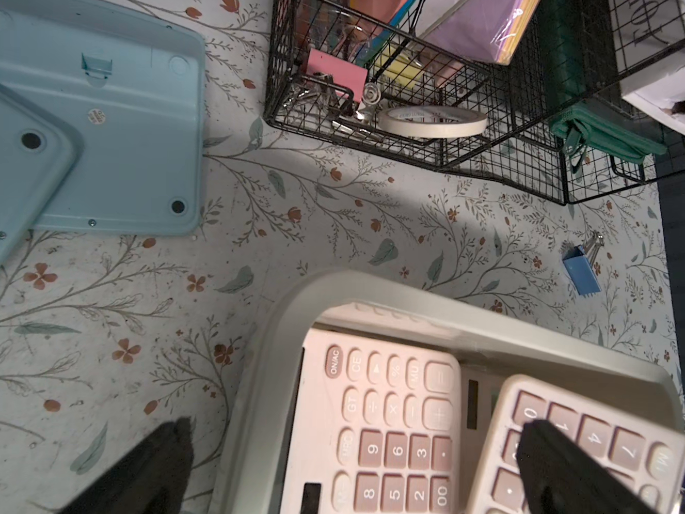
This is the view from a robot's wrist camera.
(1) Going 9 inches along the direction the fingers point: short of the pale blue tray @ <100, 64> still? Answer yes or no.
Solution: no
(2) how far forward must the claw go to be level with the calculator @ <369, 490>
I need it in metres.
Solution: 0.053 metres
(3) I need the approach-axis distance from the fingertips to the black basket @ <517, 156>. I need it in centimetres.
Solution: 36.0 centimetres
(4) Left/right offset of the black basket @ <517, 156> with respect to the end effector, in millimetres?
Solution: 205 millimetres right
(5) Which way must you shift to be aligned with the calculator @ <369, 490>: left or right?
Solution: right
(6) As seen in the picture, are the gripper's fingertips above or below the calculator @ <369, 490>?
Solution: above
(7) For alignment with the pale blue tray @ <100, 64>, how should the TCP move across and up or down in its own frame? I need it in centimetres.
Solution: 14.6 centimetres left, 8.3 centimetres up
